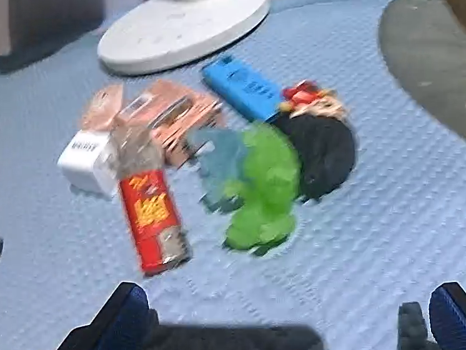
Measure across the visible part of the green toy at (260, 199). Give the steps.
Actual size ≈ 5.0 cm
Opposite edges: (256, 247), (267, 124)
Size in pixels = √((267 - 256)² + (247 - 124)²) = 123 px
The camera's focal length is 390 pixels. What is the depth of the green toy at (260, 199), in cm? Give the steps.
Distance from the camera = focal length · actual size / size in pixels = 390 · 5.0 / 123 = 15.9 cm
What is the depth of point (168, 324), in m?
0.144
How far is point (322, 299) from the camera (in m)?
0.141
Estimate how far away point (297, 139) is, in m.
0.159
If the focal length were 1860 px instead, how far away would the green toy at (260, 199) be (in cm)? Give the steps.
Distance from the camera = focal length · actual size / size in pixels = 1860 · 5.0 / 123 = 75.6 cm
